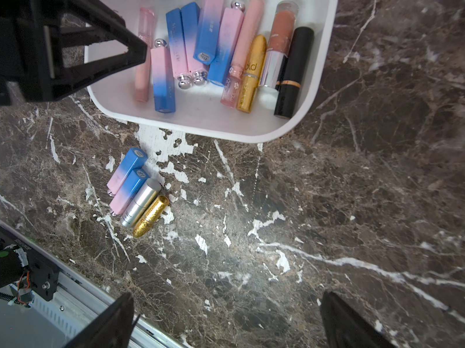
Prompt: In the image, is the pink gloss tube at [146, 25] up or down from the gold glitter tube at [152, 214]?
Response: Up.

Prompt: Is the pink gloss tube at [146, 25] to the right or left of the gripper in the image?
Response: Left.

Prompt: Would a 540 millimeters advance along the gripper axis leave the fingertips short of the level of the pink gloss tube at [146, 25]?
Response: No.

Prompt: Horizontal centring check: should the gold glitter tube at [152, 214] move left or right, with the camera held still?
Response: Right.

